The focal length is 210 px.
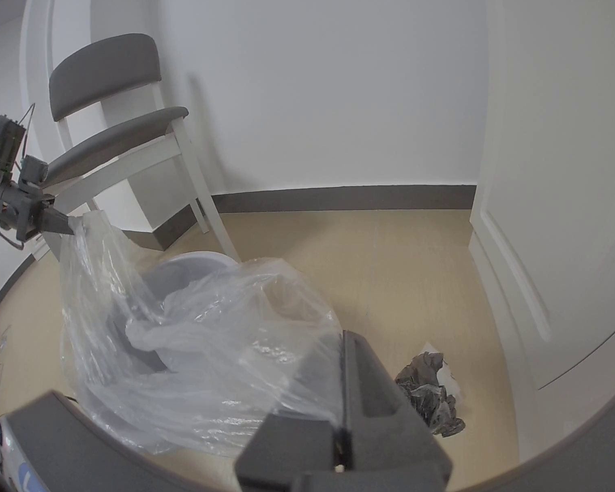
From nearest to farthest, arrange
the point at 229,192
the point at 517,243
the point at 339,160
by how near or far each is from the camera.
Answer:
1. the point at 517,243
2. the point at 339,160
3. the point at 229,192

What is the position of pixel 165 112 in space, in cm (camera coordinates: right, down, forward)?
(-27.4, -23.6, 30.9)

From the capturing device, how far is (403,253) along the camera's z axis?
51.7 cm

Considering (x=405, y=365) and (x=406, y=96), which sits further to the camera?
(x=406, y=96)

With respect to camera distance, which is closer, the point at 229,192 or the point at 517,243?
the point at 517,243

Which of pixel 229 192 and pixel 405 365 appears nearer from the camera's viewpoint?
pixel 405 365

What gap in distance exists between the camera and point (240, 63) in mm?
513

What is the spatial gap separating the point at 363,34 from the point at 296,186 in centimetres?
53.3

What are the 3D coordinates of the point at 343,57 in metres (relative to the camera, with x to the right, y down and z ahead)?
(0.081, -0.509, 0.432)

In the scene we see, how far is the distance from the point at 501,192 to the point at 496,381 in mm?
326

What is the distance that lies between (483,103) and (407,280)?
0.536m

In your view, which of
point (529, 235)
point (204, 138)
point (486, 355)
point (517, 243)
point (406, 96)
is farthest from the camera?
point (204, 138)

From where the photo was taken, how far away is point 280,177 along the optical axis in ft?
2.456

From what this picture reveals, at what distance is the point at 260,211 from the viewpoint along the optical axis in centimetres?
87.4

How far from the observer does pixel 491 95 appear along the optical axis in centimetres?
22.5

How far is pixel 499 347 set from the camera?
264 millimetres

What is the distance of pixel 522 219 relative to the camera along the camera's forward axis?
0.205 m

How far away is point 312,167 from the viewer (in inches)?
26.99

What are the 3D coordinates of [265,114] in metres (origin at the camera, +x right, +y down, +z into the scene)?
(-0.148, -0.424, 0.610)

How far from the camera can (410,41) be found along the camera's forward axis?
34.5cm

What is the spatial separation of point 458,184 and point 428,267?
32.7cm

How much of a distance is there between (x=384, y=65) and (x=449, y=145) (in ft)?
0.987

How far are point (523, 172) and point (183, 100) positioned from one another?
102.8 cm
